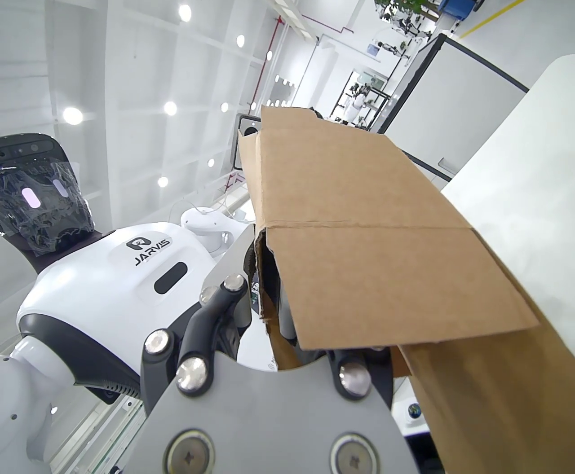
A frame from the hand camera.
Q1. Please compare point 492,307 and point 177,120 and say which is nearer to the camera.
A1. Point 492,307.

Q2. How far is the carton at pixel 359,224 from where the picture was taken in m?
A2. 0.1 m.

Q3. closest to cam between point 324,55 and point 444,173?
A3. Point 444,173.

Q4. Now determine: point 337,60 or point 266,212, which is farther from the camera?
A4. Point 337,60.

